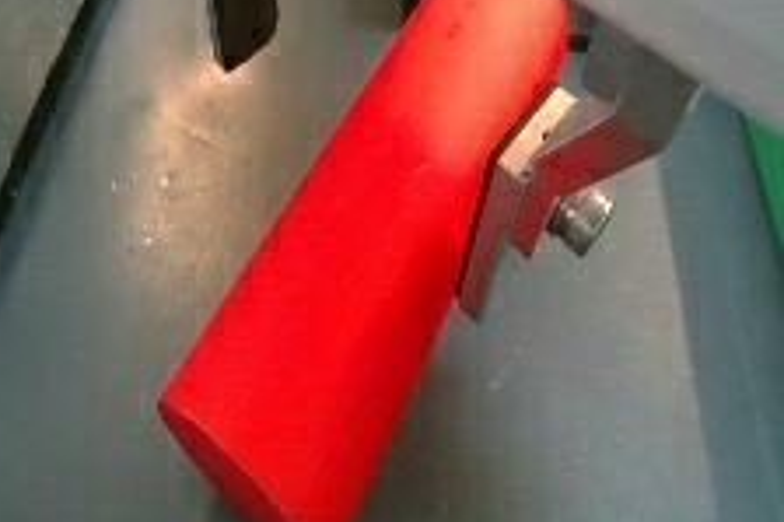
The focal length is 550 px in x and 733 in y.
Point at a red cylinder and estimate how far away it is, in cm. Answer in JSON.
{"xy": [292, 397], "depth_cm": 11.4}
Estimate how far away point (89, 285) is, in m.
0.184
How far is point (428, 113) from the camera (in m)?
0.145
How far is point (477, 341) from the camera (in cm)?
17.1
